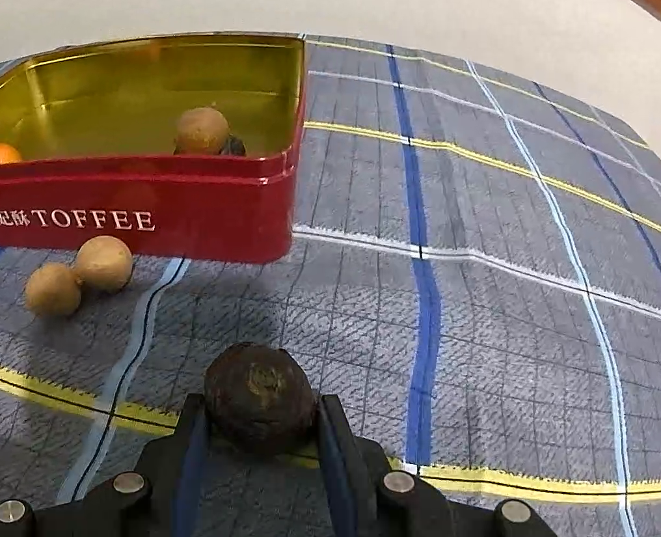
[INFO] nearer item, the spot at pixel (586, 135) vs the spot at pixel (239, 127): The spot at pixel (239, 127)
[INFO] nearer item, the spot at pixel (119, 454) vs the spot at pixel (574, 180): The spot at pixel (119, 454)
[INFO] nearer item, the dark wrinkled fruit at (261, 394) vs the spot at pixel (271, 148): The dark wrinkled fruit at (261, 394)
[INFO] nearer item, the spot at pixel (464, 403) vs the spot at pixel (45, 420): The spot at pixel (45, 420)
